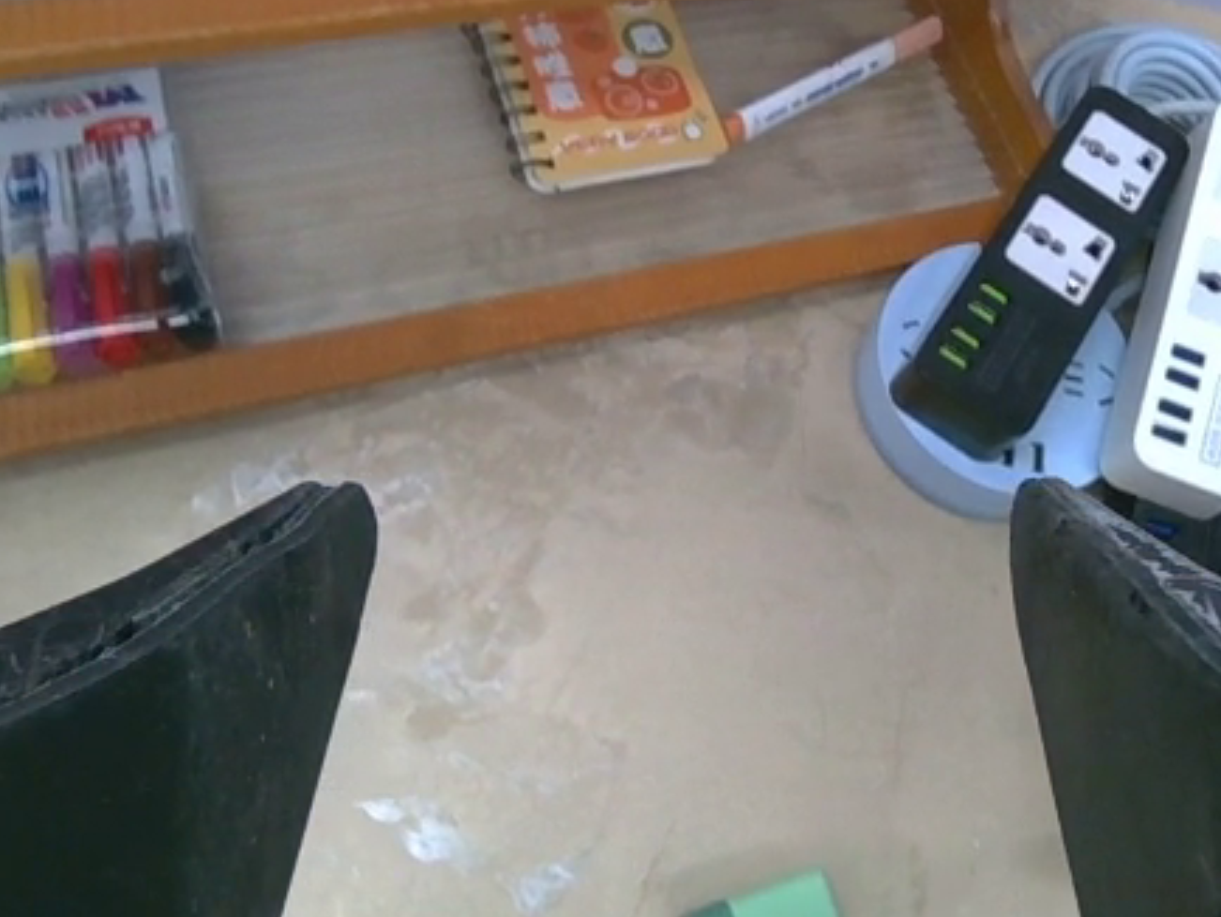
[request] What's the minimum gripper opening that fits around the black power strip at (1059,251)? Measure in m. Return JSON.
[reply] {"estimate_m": 0.050}
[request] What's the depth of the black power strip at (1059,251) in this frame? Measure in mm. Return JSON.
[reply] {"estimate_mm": 456}
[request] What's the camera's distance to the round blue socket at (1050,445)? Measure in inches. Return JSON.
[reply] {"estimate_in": 18.0}
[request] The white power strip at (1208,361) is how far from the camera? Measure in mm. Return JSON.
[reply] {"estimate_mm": 436}
